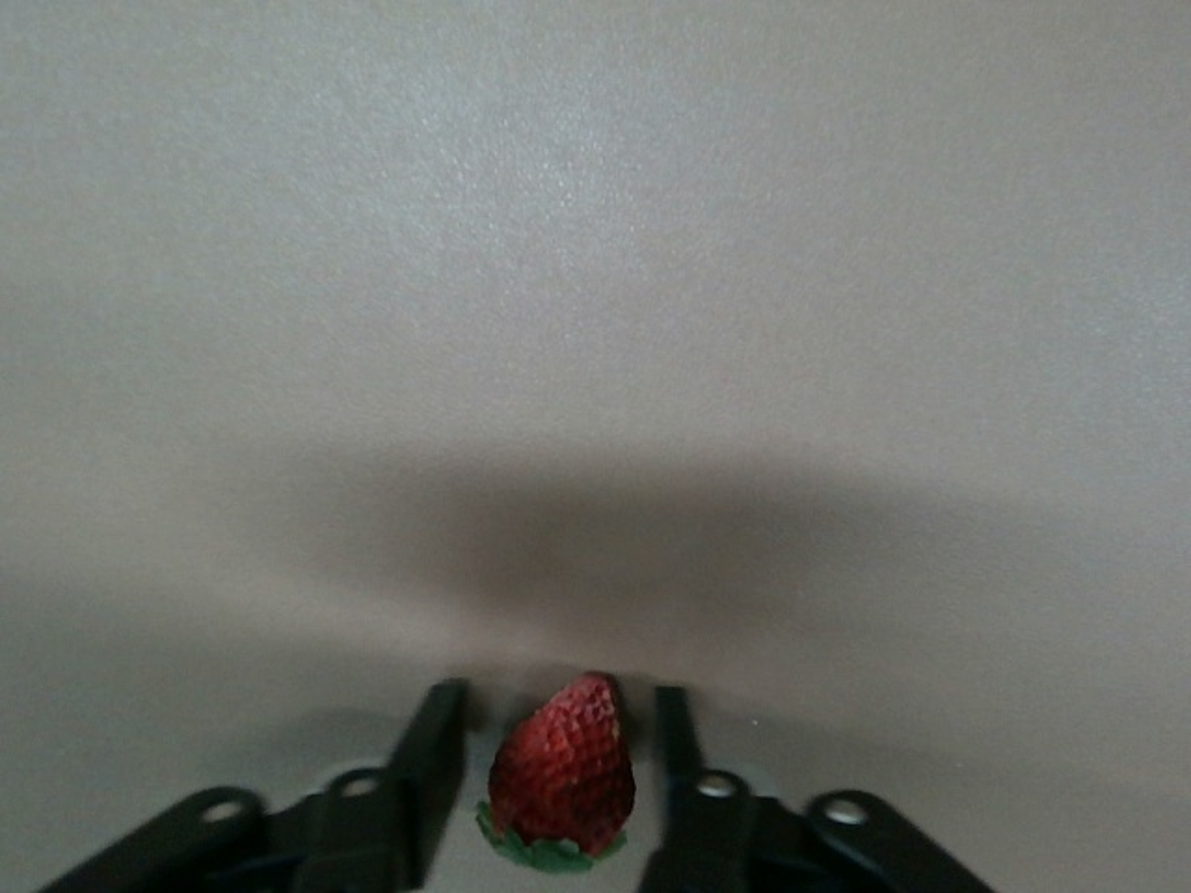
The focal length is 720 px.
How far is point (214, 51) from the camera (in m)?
0.13
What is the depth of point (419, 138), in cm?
13.7
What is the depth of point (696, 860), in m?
0.09
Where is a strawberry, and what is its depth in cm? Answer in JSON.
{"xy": [561, 780], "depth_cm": 13.5}
